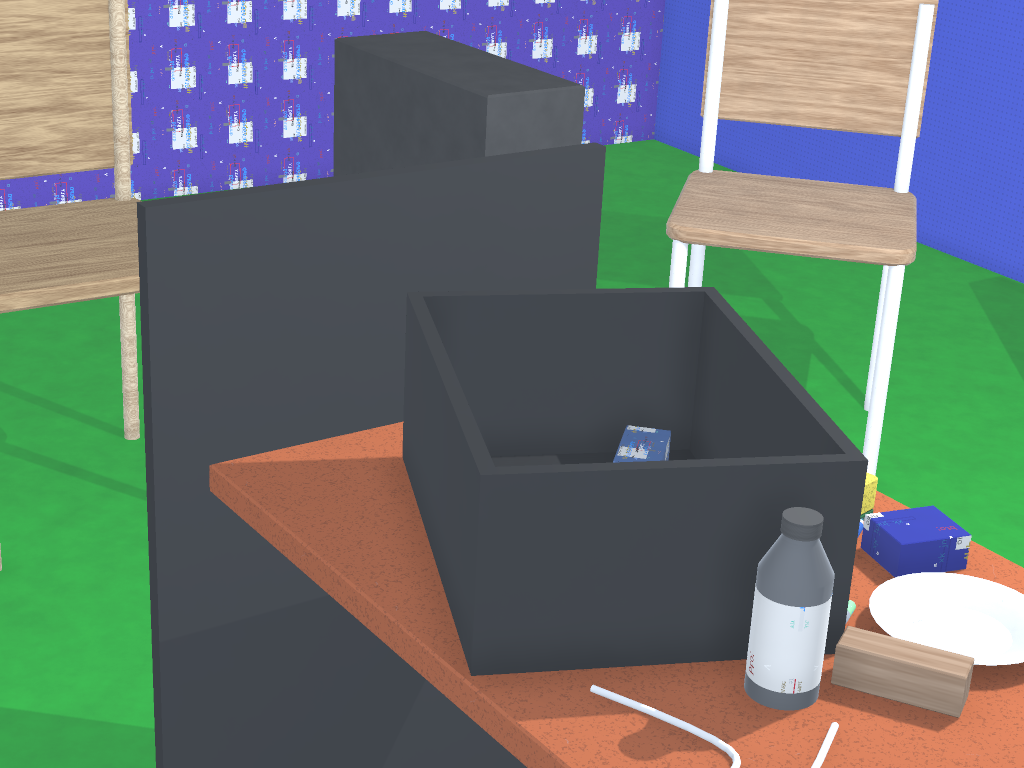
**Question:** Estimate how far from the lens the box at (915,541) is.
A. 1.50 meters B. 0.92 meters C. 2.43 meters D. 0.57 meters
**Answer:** A

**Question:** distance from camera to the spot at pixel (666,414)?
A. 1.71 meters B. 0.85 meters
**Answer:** A

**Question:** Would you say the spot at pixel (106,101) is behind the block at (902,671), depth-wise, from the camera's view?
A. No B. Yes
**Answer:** B

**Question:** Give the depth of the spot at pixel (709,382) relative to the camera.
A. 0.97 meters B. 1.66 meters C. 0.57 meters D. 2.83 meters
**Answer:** B

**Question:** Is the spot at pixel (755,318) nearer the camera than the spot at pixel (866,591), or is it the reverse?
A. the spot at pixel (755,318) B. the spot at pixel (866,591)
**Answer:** B

